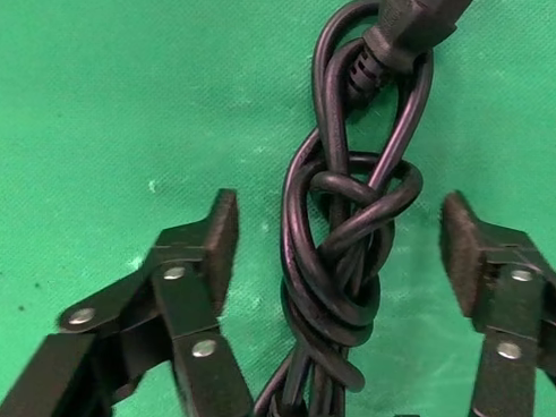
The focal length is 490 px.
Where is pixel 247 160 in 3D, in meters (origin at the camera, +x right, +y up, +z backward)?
(-0.011, 0.018, -0.183)

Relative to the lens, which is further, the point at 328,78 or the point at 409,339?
the point at 409,339

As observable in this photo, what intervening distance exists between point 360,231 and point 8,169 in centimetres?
13.5

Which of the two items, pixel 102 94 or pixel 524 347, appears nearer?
pixel 524 347

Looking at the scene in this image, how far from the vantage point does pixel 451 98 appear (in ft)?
0.570

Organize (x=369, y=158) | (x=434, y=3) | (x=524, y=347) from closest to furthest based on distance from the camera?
(x=524, y=347)
(x=434, y=3)
(x=369, y=158)

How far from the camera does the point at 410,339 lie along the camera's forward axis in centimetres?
19.3

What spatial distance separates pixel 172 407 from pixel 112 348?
0.107 meters

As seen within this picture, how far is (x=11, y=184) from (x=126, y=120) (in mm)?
51

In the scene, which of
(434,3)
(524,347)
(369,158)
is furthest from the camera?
(369,158)

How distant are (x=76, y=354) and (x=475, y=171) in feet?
0.472

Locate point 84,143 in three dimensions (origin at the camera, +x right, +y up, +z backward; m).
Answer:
(-0.071, 0.024, -0.186)

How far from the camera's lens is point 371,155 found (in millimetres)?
162

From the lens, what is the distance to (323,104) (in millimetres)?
154

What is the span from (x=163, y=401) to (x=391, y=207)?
0.128 m

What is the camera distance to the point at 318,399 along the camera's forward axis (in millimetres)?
165

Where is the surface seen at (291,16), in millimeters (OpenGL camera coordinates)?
(5, 68, -172)

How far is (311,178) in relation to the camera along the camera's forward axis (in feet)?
0.511

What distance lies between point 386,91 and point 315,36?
0.032 meters

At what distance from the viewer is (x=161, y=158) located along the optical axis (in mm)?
185

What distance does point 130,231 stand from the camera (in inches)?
7.53

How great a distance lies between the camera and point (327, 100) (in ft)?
0.502

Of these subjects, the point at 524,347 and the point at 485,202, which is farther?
the point at 485,202
